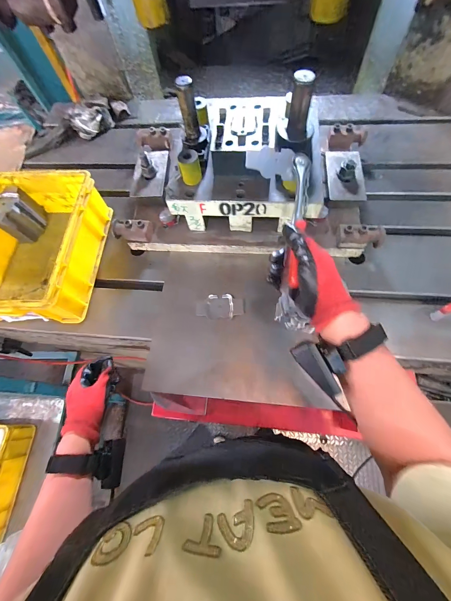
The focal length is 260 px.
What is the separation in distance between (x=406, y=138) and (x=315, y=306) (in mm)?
848

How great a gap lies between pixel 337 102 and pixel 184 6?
129.5 centimetres

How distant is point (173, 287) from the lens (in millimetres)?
615

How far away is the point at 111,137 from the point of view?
88.4cm

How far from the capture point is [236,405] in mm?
611

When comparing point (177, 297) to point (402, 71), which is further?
point (402, 71)

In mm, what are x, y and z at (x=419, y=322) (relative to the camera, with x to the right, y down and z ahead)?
(412, 47, 556)

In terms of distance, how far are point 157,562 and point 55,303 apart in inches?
19.05

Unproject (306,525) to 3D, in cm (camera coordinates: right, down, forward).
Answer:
(6.2, 17.2, 20.0)

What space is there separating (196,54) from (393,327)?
2.025m

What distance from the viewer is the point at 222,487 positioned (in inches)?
9.74

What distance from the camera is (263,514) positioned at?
210 mm

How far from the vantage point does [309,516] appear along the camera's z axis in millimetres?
207

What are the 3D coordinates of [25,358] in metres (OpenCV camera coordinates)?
(-0.725, 0.209, 0.948)

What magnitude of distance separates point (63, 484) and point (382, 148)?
3.695ft

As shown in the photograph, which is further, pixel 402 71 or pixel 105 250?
pixel 402 71

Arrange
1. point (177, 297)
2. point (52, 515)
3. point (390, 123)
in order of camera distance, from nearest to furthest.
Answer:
point (52, 515)
point (177, 297)
point (390, 123)

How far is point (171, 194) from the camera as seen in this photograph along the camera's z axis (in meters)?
0.566

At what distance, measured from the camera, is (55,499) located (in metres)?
0.393

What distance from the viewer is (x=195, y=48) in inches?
64.35

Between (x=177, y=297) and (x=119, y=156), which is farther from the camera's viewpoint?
(x=119, y=156)

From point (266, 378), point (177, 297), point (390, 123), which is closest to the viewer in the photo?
point (266, 378)

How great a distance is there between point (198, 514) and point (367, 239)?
0.577 metres
